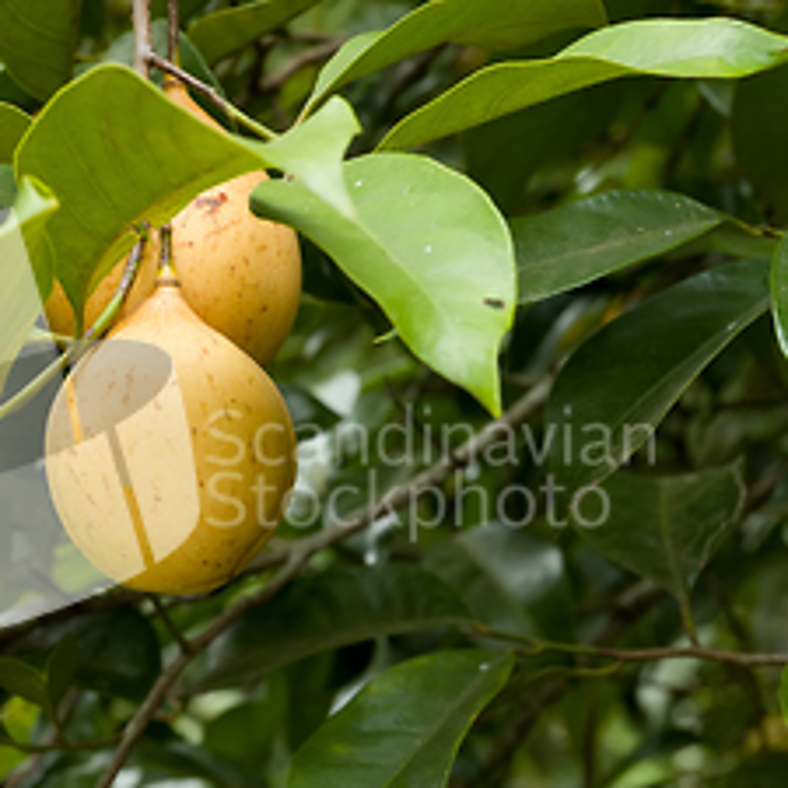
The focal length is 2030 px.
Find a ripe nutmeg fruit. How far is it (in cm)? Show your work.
Position in the image: (169, 453)
Edge pixels: (162, 274), (176, 593)
Size in pixels = √((176 - 162)² + (593 - 274)²) = 319 px
True size ≈ 7.2 cm
Depth = focal length × true size / size in pixels = 2030 × 7.2 / 319 = 45.8 cm
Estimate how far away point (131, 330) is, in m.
0.458
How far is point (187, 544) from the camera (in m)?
0.463
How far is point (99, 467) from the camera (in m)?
0.458
